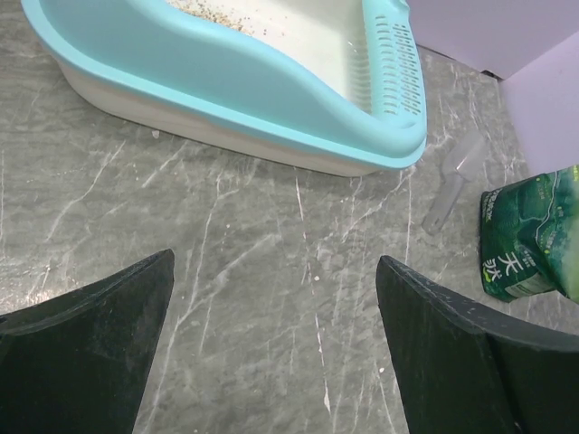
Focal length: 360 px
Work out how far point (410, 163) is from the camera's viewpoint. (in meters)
0.451 m
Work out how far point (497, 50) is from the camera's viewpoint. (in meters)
0.777 m
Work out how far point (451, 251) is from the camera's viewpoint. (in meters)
0.574 m
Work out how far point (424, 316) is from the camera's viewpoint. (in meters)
0.097 m
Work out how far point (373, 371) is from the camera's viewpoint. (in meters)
0.439 m
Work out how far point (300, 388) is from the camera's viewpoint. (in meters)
0.391 m
